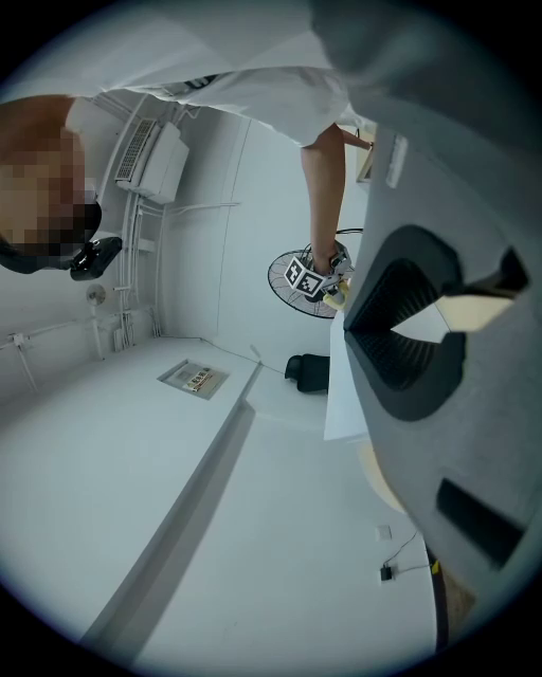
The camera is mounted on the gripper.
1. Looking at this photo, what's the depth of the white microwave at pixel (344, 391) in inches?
around 14 inches
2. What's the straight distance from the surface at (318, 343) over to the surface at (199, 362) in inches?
around 53 inches
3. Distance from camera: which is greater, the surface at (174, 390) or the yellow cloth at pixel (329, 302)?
the surface at (174, 390)
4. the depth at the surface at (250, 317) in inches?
around 74 inches
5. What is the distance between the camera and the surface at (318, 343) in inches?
around 71 inches
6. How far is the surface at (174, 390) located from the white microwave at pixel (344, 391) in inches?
around 52 inches
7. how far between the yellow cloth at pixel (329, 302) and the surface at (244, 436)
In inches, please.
around 44 inches
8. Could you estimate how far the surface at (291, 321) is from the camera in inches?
around 71 inches
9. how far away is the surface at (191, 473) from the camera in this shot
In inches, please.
around 25 inches
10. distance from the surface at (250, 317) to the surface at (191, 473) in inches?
around 62 inches
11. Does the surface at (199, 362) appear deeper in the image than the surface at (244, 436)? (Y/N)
Y
